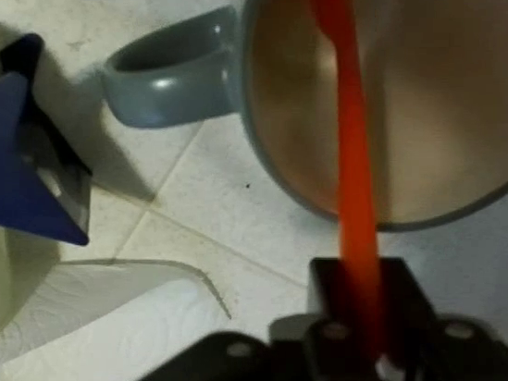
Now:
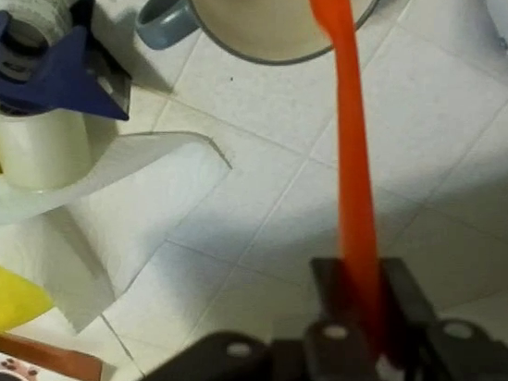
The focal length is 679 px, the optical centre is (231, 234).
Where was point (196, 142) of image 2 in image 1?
[184, 279]
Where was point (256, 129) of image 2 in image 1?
[275, 262]
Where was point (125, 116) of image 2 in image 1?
[81, 236]
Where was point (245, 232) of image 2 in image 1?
out of view
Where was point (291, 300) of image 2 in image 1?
out of view
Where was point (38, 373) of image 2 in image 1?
out of view
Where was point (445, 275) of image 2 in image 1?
out of view
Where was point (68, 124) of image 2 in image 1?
out of view
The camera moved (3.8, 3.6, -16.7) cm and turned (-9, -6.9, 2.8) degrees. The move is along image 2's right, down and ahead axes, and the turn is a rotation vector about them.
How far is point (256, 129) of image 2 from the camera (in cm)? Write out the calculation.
Match in image 1: (275, 262)
Lens distortion: small
Corrected for the turn = (275, 262) rotated by (9, 6.9, -2.8) degrees = (358, 150)
Parallax in x = 358 − 256 = 102 px
Pixels from centre = 358 − 231 = 127 px
Depth = (focal length × move right − pixels from centre × move ahead) ÷ parallax = (679 × 3.8 − 127 × (-16.7)) ÷ 102 = (2580.2 − (-2120.9)) ÷ 102 = 4701.1 ÷ 102 = 46.1 cm
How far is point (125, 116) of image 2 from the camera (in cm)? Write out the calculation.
Match in image 1: (81, 236)
Lens distortion: small
Corrected for the turn = (81, 236) rotated by (9, 6.9, -2.8) degrees = (162, 135)
Parallax in x = 162 − 125 = 37 px
Pixels from centre = 162 − 231 = -69 px
Depth = (focal length × move right − pixels from centre × move ahead) ÷ parallax = (679 × 3.8 − (-69) × (-16.7)) ÷ 37 = (2580.2 − 1152.3) ÷ 37 = 1427.9 ÷ 37 = 38.6 cm
